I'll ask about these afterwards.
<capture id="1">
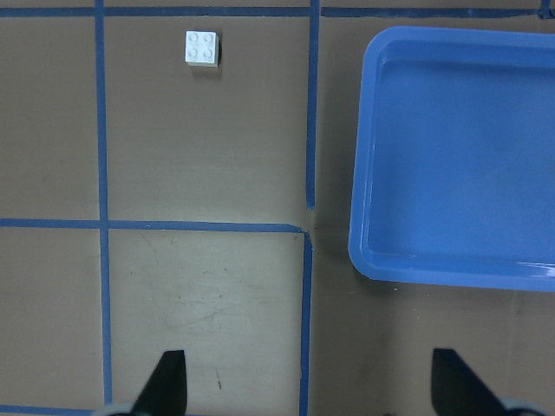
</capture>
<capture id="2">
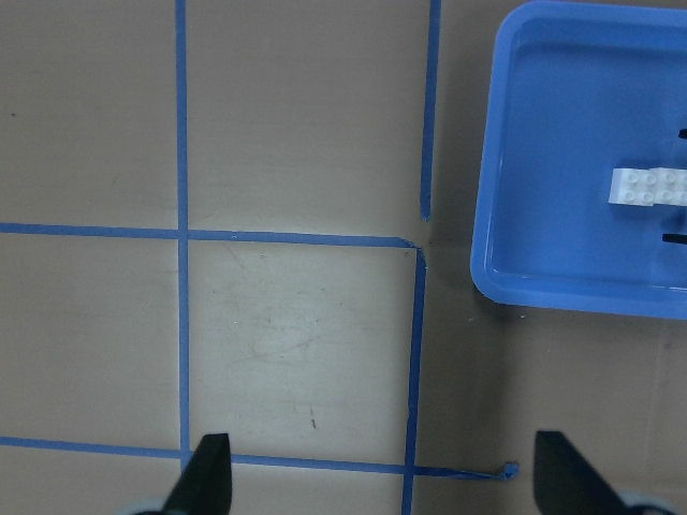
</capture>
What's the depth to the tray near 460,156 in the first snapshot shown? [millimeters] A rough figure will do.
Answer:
450 millimetres
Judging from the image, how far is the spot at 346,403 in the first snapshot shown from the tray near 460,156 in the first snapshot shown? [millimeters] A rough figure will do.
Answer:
320 millimetres
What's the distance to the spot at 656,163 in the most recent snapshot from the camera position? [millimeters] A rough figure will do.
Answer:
467 millimetres
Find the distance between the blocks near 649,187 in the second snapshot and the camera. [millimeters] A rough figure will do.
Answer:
451 millimetres
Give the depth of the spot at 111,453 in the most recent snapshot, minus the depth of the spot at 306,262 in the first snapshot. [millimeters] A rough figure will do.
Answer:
75 millimetres
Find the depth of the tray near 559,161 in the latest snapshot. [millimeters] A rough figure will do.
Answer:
472 millimetres
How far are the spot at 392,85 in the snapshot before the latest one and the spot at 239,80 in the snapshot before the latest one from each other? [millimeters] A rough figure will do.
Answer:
170 millimetres
